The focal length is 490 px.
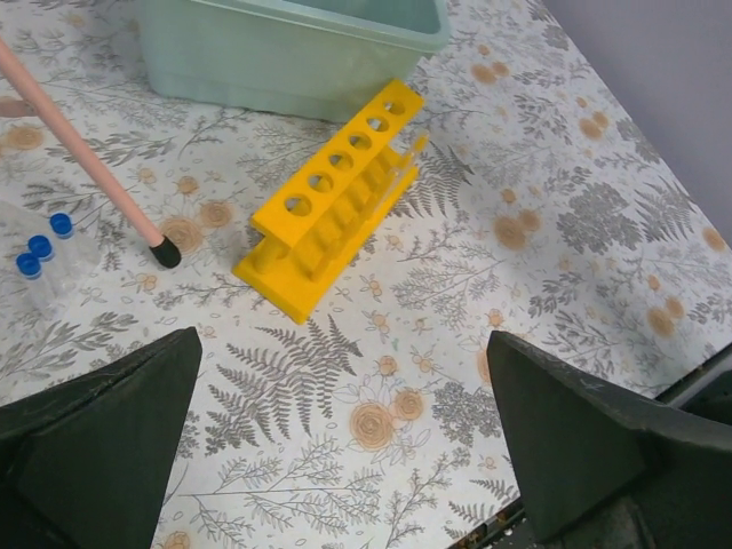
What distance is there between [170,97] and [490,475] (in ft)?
1.562

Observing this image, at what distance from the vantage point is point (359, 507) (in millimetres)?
387

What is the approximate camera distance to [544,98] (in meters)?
0.730

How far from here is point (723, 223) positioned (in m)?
0.743

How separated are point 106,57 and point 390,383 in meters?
0.429

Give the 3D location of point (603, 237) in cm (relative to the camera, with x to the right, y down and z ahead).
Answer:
(30.3, -4.7, 63.8)

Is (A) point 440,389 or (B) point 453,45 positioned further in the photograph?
(B) point 453,45

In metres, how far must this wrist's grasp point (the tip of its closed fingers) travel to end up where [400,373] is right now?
0.312

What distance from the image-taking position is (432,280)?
510mm

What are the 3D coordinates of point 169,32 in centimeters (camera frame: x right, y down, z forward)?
(-16.7, -20.5, 41.1)

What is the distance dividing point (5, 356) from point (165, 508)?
160 millimetres

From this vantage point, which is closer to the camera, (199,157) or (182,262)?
(182,262)

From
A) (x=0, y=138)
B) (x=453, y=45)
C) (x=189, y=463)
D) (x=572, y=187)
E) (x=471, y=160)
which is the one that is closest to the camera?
(x=189, y=463)

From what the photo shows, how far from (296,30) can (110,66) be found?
0.210 metres

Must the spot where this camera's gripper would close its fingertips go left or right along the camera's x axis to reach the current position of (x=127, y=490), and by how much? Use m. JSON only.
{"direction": "left", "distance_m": 0.042}

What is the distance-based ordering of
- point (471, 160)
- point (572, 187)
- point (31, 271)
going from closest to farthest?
point (31, 271), point (471, 160), point (572, 187)

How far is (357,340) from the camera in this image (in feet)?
1.474

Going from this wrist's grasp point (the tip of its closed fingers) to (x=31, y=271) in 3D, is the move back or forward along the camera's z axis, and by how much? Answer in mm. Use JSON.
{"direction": "forward", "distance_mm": 149}

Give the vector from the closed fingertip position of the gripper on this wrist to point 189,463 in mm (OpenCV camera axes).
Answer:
(-123, 120, 207)

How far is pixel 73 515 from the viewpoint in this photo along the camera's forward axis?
0.080m

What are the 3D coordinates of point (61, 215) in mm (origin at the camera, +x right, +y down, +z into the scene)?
(-200, -39, 313)

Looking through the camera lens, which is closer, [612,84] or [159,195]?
[159,195]

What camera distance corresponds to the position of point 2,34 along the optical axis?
0.457 metres

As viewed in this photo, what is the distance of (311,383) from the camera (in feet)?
1.367

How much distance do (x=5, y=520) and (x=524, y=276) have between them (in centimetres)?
54.6

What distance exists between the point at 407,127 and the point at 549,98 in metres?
0.271

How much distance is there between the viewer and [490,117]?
0.664 meters
